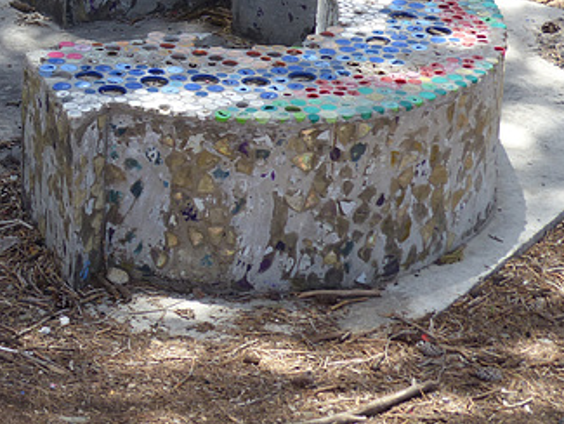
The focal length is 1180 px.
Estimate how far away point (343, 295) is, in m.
3.312
